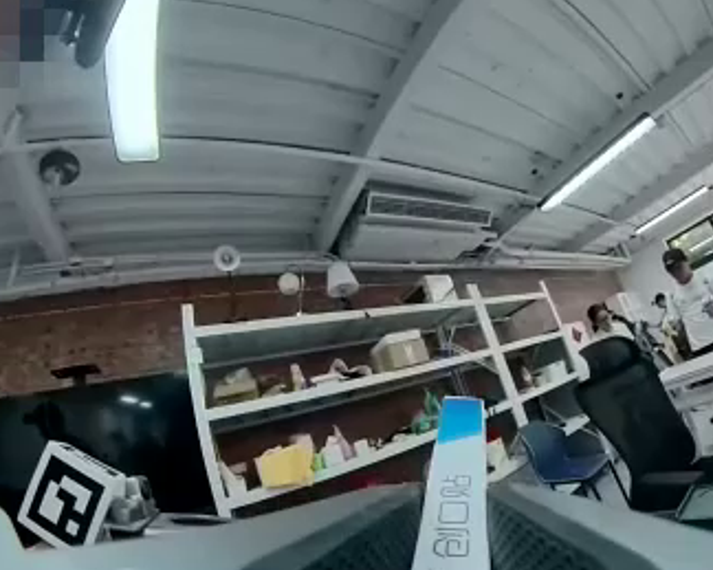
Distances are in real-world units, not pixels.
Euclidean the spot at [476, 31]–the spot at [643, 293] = 5.16 metres.
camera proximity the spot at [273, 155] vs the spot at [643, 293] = The spot at [273, 155].
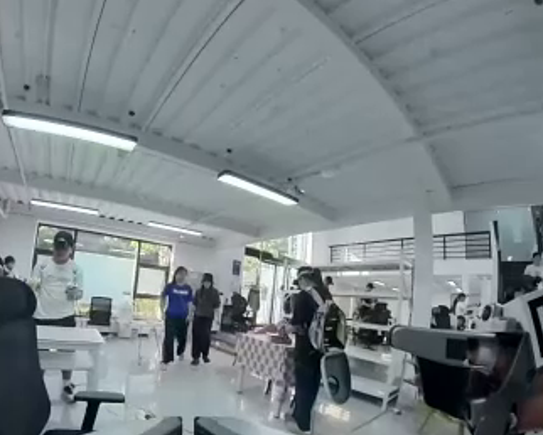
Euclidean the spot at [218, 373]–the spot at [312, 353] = 1.99 metres.
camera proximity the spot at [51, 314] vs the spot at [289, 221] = The spot at [51, 314].
